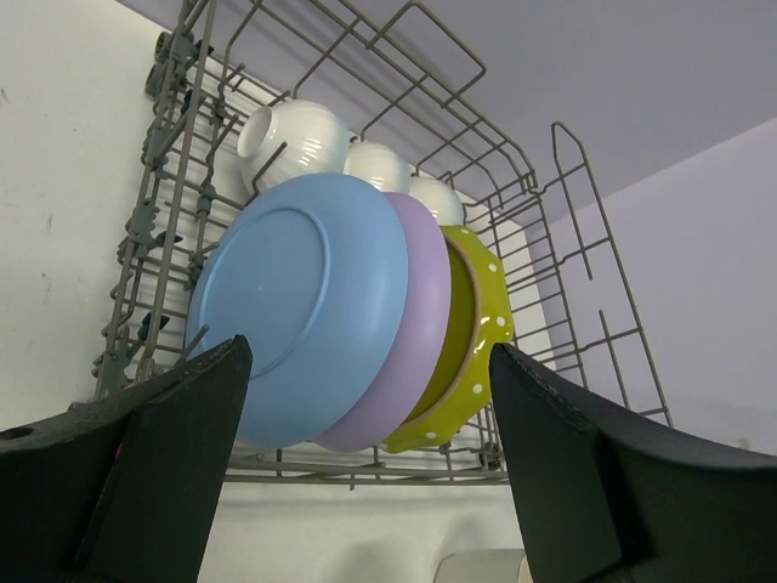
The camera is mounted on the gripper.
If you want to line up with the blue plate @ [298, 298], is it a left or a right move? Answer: Confirmed: left.
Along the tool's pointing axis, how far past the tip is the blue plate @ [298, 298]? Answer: About 9.8 cm along the axis.
